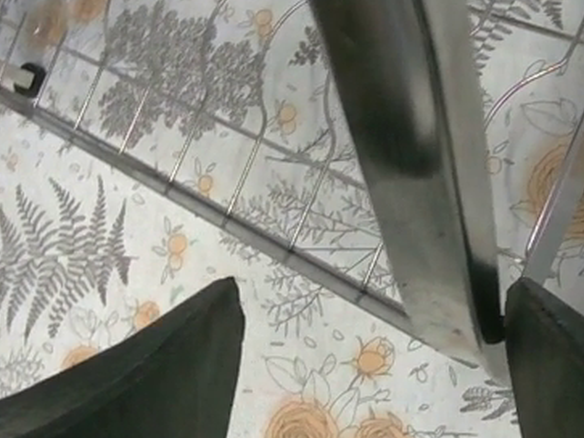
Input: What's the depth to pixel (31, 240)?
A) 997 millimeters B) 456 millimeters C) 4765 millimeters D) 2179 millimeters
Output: B
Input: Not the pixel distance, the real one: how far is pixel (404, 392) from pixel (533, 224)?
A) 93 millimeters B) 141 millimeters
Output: A
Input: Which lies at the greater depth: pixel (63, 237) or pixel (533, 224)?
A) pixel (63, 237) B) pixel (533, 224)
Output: A
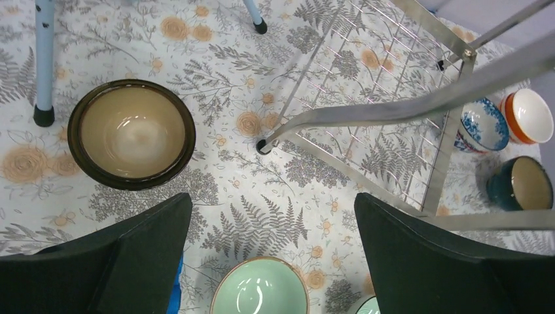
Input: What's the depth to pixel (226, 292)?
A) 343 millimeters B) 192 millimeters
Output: A
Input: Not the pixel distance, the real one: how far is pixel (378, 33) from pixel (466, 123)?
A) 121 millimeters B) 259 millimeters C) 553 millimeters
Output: B
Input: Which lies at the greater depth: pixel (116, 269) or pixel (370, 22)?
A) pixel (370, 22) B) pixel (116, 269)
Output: A
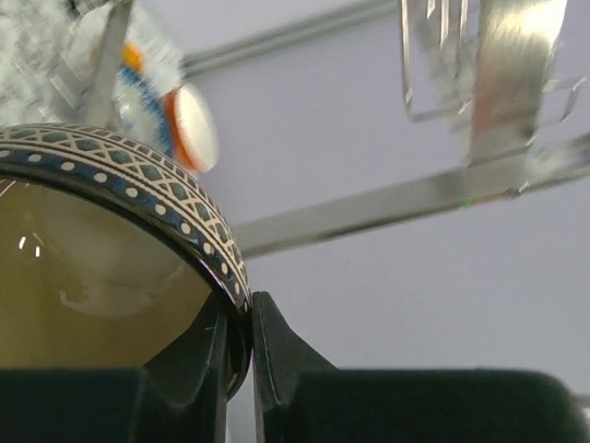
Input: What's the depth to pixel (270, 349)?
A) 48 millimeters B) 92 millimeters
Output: B
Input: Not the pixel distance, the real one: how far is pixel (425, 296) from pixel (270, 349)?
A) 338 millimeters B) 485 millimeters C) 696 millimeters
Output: C
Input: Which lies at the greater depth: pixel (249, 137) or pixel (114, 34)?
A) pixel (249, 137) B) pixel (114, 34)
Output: A
